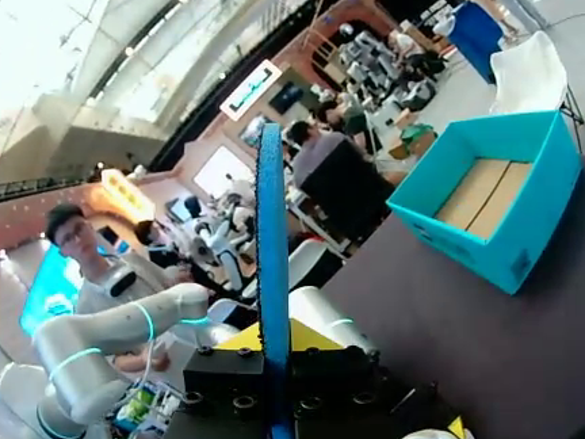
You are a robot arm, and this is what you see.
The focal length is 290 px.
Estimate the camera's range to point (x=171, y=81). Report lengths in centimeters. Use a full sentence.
From where the picture was taken, point (x=171, y=81) is about 582.4 cm away.
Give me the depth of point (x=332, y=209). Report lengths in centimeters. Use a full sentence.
Point (x=332, y=209) has a depth from the camera of 187.0 cm.
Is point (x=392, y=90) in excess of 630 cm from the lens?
no
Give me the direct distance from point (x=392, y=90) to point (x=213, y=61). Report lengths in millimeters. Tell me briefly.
Straight-line distance, point (x=392, y=90) to point (x=213, y=61): 4413 mm.
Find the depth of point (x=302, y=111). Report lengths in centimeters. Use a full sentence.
The distance from the camera to point (x=302, y=111) is 679.4 cm.
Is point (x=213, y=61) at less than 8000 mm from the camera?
yes
